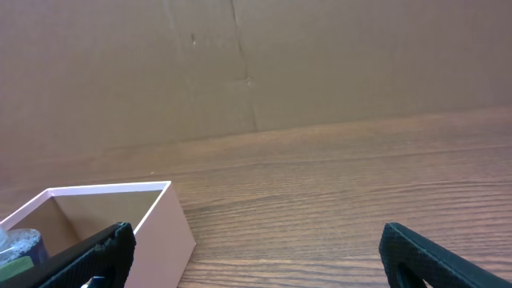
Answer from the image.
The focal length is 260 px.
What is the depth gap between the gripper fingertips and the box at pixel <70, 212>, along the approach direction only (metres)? 0.205 m.
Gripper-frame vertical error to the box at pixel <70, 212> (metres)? Down by 0.160 m.
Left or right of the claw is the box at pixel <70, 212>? Left.
